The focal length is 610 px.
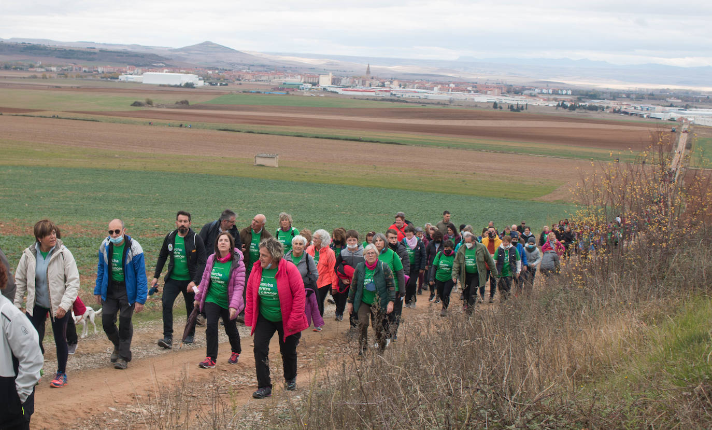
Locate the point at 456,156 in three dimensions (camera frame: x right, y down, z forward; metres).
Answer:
(10.09, -5.86, 60.69)

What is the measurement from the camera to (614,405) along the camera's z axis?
4.68m

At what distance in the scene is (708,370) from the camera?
16.6ft

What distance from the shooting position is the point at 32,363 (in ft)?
14.1

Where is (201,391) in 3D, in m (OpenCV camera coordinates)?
(-1.73, 1.98, 6.79)

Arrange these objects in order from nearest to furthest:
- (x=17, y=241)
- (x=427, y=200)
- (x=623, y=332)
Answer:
(x=623, y=332)
(x=17, y=241)
(x=427, y=200)

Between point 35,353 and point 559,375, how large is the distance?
4.26 metres

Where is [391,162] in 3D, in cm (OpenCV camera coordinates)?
(314, -463, 5359)

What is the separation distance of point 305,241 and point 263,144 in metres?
52.6

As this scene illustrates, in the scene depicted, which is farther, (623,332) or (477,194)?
(477,194)

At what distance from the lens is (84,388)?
6738 mm

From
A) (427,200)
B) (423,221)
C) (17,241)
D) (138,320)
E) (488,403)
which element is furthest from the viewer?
(427,200)

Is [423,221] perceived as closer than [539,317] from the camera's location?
No

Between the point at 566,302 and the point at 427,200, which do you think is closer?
the point at 566,302

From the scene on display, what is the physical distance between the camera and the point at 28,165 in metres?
38.3

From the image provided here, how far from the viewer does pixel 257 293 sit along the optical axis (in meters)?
6.82

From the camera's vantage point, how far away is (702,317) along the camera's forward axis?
6.88 meters

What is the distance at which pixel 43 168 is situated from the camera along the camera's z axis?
37.5 meters

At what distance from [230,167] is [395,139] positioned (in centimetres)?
3277

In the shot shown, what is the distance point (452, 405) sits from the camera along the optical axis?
4.45m

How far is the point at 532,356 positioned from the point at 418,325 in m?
3.04

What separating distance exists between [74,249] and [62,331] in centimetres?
1133

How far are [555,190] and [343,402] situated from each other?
4143 cm
